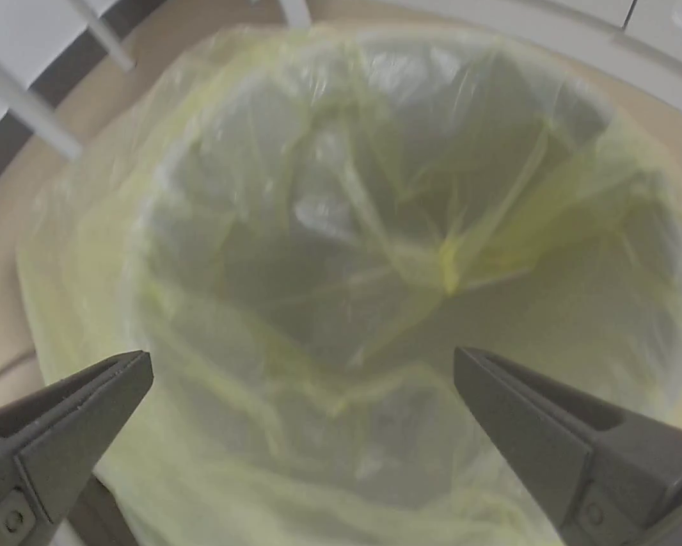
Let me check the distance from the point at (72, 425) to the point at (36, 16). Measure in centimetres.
approx. 91.7 cm
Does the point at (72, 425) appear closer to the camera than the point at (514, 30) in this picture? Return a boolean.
true
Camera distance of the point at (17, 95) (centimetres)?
approx. 21.6 cm
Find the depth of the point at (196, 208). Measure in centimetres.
approx. 15.6 cm
